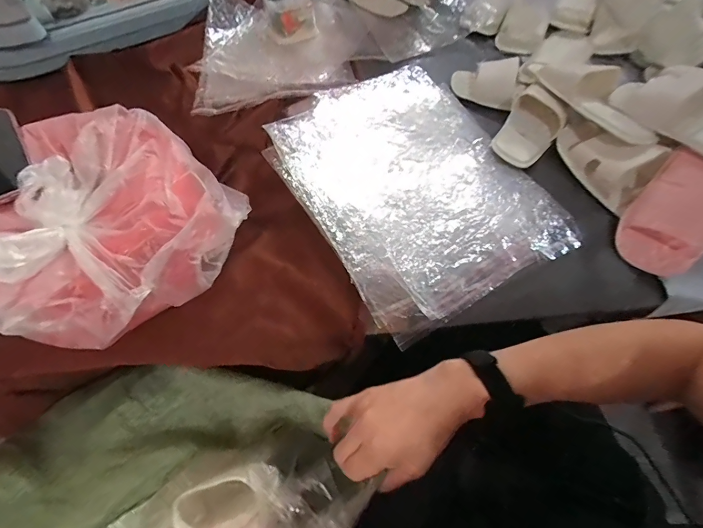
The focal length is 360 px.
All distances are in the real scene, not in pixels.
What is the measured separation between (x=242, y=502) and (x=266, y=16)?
90.8 cm

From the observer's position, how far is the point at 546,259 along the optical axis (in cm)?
50.0

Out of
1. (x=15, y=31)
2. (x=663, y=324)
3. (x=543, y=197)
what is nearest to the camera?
(x=663, y=324)

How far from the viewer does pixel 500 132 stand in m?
0.616

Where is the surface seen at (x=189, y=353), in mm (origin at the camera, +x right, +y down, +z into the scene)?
(-211, 116, 465)

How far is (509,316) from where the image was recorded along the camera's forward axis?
47.1 centimetres

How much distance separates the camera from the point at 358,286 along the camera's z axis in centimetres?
46.8

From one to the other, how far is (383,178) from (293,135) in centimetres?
16.1

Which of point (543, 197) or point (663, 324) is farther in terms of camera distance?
point (543, 197)

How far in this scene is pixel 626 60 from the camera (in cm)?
75.1

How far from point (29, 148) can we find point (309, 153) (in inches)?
13.91

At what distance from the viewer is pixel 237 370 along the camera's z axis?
0.480 m

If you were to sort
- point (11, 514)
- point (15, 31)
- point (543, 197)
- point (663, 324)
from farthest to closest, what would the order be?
point (15, 31) > point (543, 197) > point (11, 514) > point (663, 324)

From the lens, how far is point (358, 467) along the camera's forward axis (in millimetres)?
321

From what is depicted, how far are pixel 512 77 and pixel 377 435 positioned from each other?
25.43 inches

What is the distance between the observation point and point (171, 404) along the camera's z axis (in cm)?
51.3

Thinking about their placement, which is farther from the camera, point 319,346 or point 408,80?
point 408,80

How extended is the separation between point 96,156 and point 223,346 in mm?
269

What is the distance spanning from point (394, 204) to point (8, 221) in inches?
17.83

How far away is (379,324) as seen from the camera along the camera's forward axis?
0.447m

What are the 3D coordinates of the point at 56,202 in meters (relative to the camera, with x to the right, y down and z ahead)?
(-0.304, -0.064, 0.368)

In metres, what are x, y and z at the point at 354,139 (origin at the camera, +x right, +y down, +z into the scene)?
(0.006, -0.207, 0.595)

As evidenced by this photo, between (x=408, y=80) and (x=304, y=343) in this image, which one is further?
(x=408, y=80)
